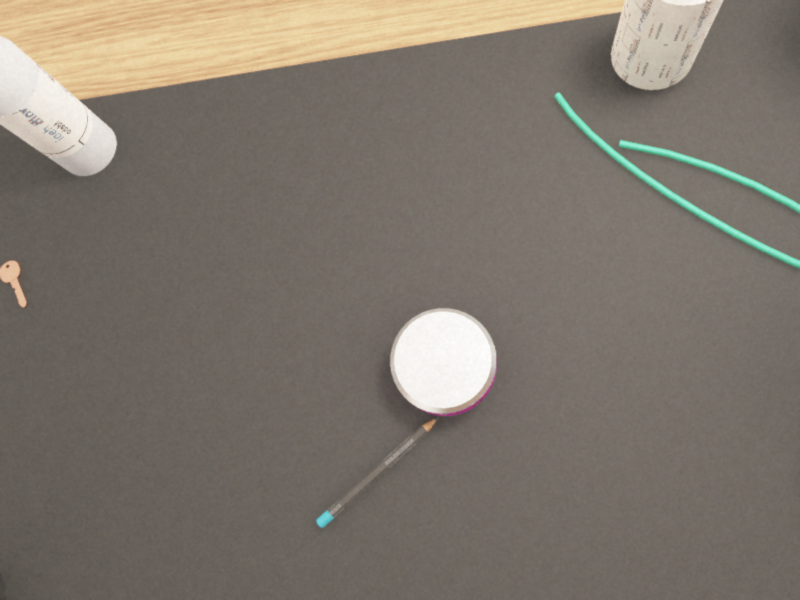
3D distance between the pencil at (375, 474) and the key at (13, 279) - 40.2 centimeters
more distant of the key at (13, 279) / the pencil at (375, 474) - the key
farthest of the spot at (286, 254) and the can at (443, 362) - the spot at (286, 254)
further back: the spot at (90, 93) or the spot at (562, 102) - the spot at (90, 93)
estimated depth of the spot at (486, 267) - 56.5 centimeters
